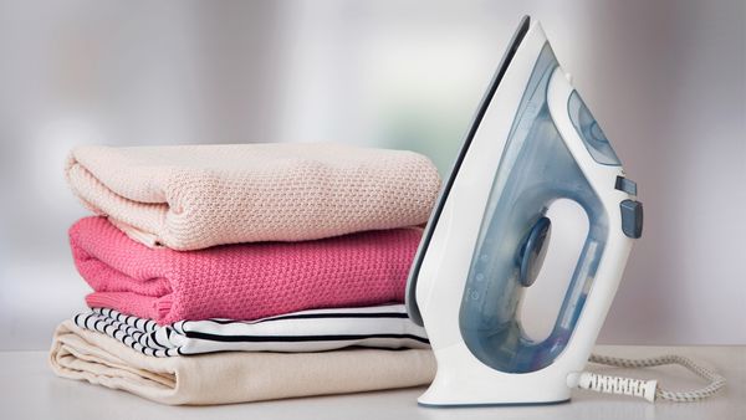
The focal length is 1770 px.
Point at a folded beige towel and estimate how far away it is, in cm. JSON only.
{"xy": [233, 369], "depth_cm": 133.2}
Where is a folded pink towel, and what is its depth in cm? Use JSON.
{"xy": [253, 191], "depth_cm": 133.4}
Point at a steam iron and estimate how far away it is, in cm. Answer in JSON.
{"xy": [515, 236], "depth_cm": 132.6}
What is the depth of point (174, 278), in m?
1.316
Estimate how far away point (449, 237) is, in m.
1.308
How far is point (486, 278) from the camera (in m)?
1.327
